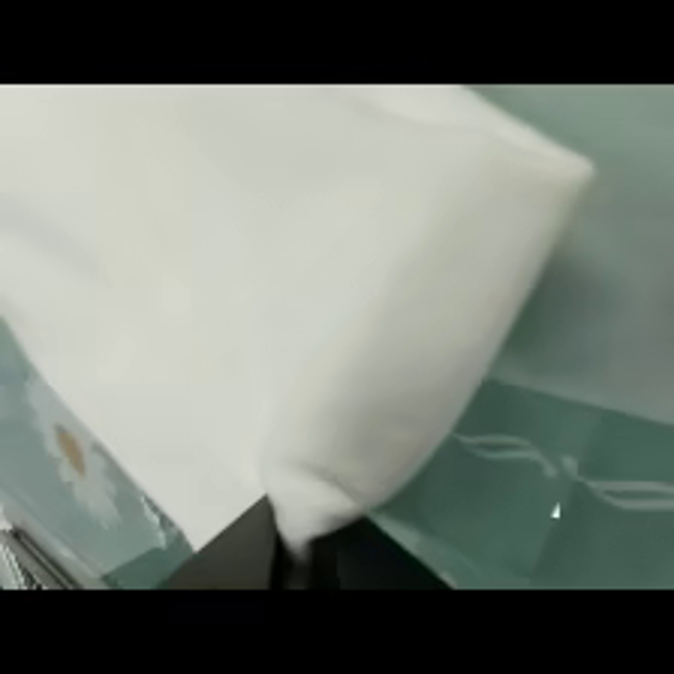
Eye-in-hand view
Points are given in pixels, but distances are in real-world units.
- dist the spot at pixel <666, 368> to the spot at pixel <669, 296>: 1.5 cm
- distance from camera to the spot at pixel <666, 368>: 13.2 cm
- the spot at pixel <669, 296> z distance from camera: 12.6 cm
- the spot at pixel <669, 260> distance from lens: 12.4 cm
